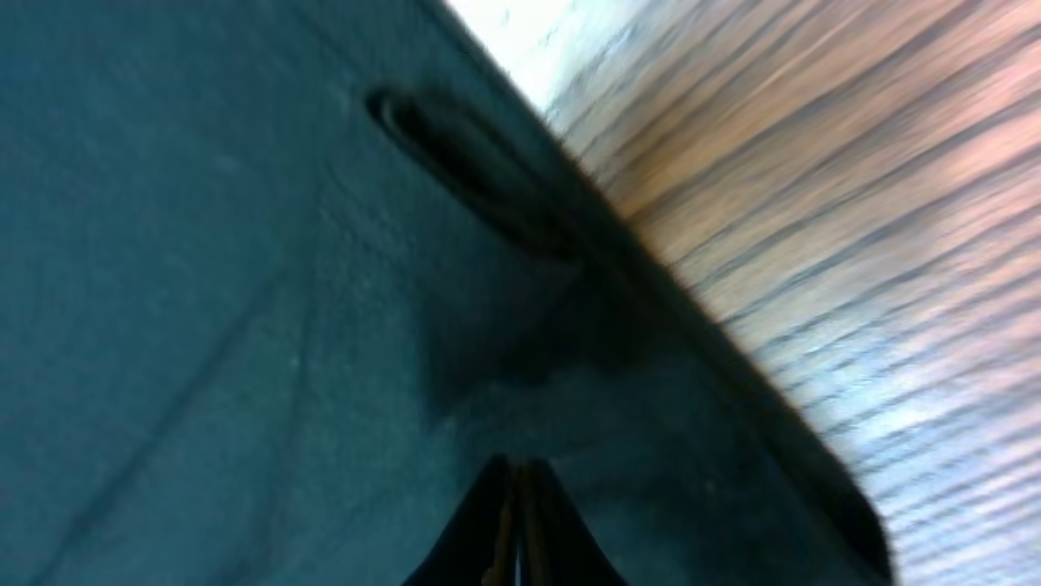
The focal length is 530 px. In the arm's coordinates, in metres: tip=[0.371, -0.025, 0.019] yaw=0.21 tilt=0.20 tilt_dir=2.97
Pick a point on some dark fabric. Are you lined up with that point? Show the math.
Dark fabric: at (287, 339)
Going straight down, the gripper lands at: (537, 404)
Gap right in the picture ~ -0.062 m
Gap up in the picture ~ 0.009 m
Picture right, in the arm's axes = (cos(yaw), sin(yaw)) = (cos(0.21), sin(0.21)) = (0.978, 0.208)
Picture up, in the arm's axes = (-sin(yaw), cos(yaw)) = (-0.208, 0.978)
Move = gap right * picture right + gap up * picture up = -0.062 * (0.978, 0.208) + 0.009 * (-0.208, 0.978) = (-0.063, -0.004) m
Goal = tip + move = (0.371, -0.025) + (-0.063, -0.004) = (0.308, -0.029) m
Distance to move = sqrt((-0.063)**2 + (-0.004)**2) = 0.063 m
Lined up (within 0.02 m)? 0.063 >= 0.02, so no
